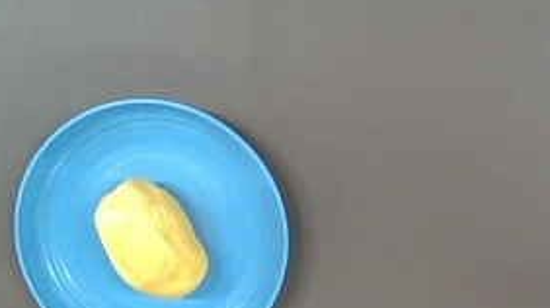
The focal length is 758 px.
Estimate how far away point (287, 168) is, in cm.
55.4
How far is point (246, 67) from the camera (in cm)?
54.0
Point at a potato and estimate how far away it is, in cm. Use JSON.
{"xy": [151, 238], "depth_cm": 51.5}
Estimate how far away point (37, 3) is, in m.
0.534
